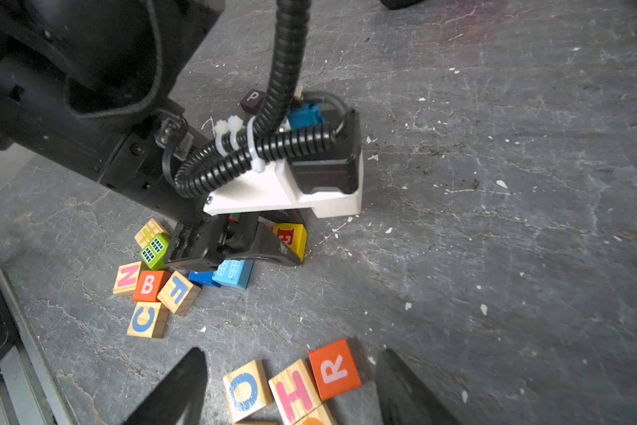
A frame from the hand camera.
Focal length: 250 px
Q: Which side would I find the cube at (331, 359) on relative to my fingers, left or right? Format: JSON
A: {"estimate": "right"}
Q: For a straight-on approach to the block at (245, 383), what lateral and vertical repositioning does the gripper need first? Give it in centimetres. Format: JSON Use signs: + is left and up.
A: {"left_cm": 3.8, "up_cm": -10.6}
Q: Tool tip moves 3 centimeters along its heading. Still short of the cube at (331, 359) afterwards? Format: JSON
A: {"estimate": true}
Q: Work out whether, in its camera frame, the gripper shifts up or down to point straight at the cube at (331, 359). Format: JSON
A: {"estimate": "down"}
